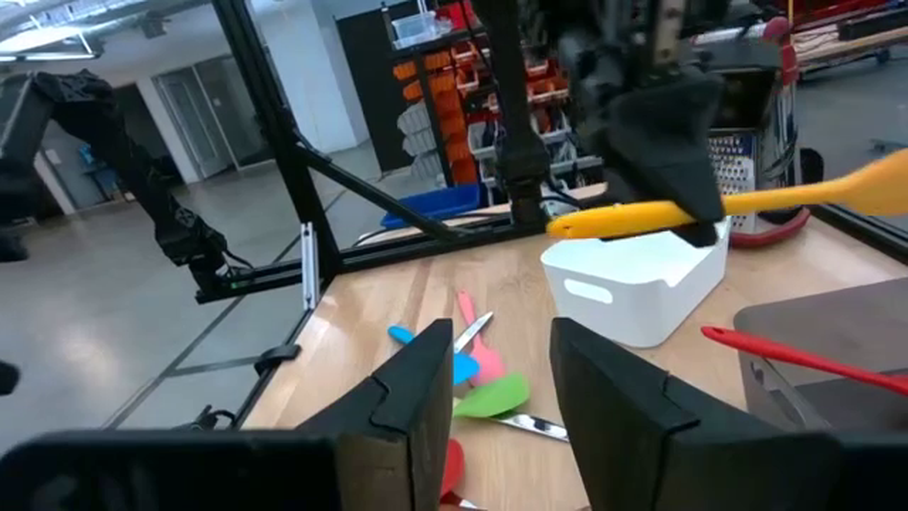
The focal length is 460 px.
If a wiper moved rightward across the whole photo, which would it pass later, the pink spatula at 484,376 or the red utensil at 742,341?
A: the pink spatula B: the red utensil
B
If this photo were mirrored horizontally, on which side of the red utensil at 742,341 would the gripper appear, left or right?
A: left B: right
B
